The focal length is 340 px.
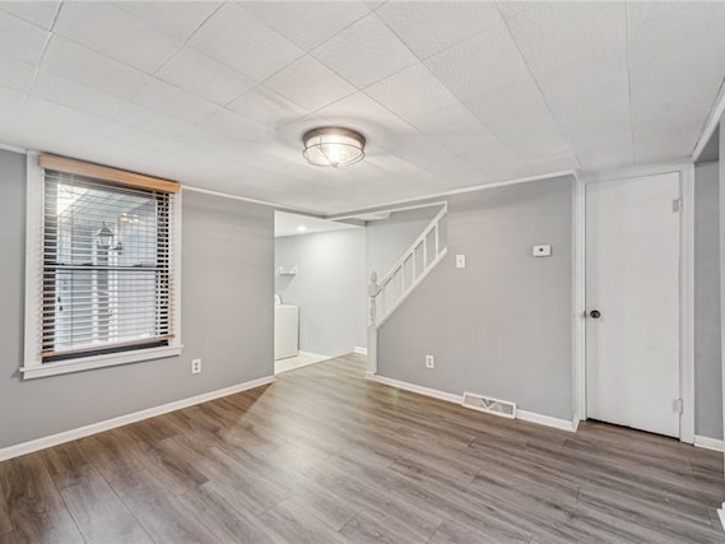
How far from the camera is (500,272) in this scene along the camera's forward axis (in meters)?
3.33

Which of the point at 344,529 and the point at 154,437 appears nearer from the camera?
the point at 344,529

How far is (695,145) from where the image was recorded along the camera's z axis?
2.43 meters

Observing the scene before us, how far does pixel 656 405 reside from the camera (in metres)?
2.87

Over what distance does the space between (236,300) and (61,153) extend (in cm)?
194

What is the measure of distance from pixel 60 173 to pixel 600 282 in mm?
4552

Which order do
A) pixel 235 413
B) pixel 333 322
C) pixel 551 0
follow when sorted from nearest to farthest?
pixel 551 0 → pixel 235 413 → pixel 333 322

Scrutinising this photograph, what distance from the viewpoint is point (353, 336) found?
5858 millimetres

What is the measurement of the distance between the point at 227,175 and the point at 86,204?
1137 mm

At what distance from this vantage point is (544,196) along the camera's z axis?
122 inches

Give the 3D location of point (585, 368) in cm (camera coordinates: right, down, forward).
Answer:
(201, 87, 315)

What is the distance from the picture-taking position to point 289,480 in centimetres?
218

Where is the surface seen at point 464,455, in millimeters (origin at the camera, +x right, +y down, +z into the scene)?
(740, 1337, 2530)

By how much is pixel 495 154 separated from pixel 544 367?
1908 millimetres

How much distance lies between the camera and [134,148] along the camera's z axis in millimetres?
2418

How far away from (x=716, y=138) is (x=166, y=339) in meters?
4.42

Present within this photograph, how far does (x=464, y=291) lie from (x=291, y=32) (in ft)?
9.32

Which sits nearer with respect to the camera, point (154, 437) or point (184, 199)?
point (154, 437)

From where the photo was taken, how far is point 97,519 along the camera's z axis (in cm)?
183

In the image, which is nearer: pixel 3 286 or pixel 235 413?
pixel 3 286

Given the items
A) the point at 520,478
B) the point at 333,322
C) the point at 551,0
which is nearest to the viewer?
the point at 551,0

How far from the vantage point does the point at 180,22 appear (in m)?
1.22

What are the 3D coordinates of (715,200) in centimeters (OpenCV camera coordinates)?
(263, -53, 262)
